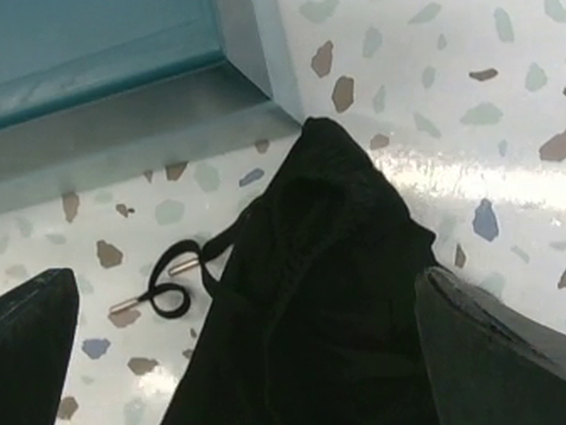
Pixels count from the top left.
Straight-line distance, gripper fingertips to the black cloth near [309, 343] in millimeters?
approx. 193 mm
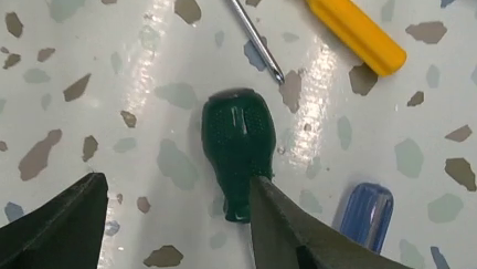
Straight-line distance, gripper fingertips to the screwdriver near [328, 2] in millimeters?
approx. 119 mm
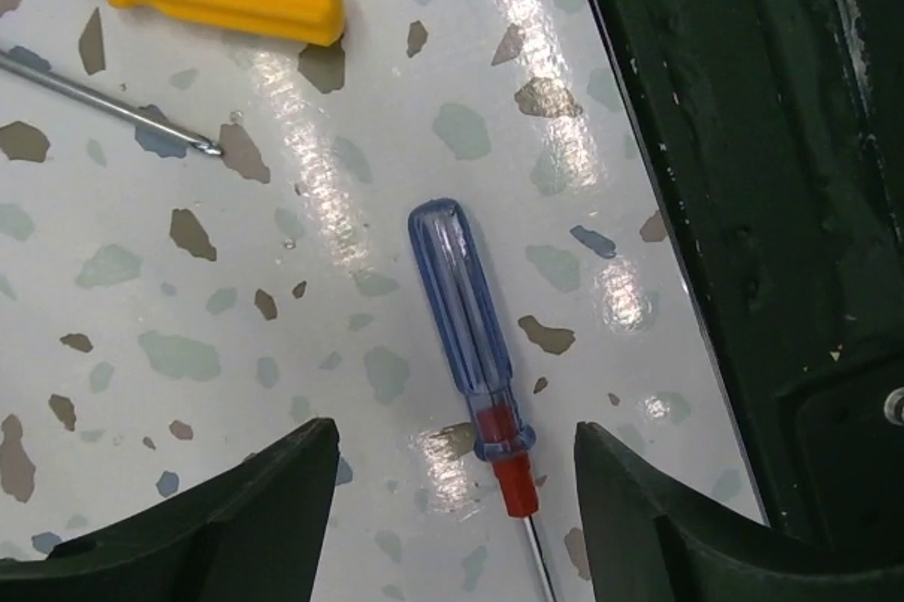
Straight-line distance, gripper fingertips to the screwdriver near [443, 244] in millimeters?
approx. 57 mm
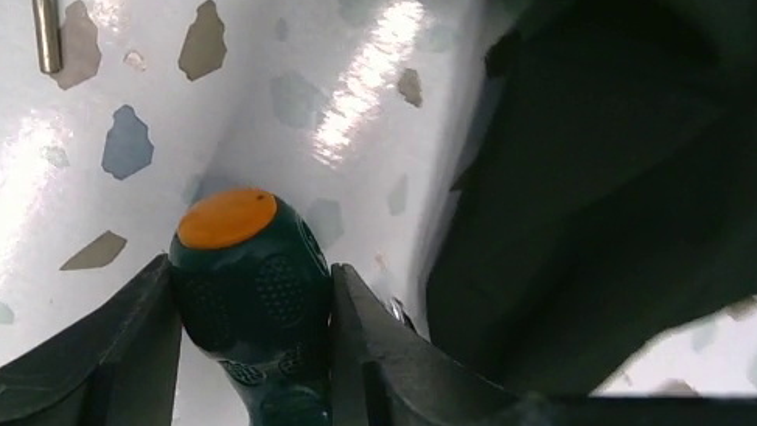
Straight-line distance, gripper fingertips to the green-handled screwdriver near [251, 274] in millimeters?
approx. 23 mm
